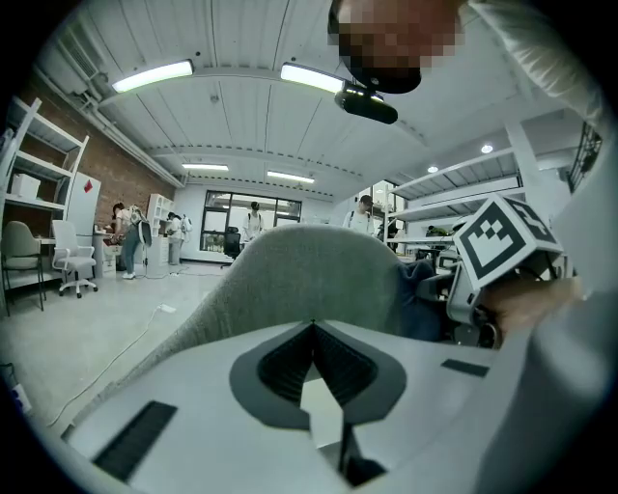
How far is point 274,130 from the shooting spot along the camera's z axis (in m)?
2.30

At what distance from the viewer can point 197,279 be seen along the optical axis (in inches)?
96.48

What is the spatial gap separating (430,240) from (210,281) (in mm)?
3634

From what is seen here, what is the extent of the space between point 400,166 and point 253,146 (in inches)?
136.17

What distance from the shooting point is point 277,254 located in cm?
20.2

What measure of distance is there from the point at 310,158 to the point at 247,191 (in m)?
2.42

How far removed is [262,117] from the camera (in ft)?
6.36

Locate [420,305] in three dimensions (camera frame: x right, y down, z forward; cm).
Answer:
(17.8, 9.4, 19.2)

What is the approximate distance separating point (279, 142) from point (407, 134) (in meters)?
2.41

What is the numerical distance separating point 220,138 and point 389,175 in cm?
409.4

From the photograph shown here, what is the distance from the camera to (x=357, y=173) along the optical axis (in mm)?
3644

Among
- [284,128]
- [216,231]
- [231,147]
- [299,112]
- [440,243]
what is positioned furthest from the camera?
[216,231]

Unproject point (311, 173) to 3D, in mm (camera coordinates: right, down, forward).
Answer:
(48, -2091, 3851)

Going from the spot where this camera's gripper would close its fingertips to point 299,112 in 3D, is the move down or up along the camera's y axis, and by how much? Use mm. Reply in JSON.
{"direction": "up", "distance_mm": 2232}

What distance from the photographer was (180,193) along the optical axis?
3.73 m

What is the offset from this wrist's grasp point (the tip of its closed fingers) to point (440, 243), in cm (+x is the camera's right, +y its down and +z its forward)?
(173.2, -9.9, 144.1)

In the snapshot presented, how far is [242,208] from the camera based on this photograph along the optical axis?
4.44 meters

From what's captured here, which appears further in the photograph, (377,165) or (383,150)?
(377,165)

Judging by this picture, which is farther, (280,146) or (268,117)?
(280,146)

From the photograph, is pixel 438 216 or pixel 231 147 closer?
pixel 438 216

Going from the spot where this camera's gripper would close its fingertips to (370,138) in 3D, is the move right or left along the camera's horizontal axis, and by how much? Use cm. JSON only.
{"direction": "right", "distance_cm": 113.7}

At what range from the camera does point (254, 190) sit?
4500mm

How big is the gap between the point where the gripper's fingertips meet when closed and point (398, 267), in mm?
200

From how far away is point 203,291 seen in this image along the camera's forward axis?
6.239ft

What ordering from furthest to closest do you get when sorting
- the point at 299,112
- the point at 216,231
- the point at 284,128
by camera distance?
the point at 216,231 > the point at 284,128 > the point at 299,112

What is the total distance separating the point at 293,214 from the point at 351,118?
136.77 inches

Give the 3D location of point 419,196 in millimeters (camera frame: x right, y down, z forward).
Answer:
(1978, -916, 2185)
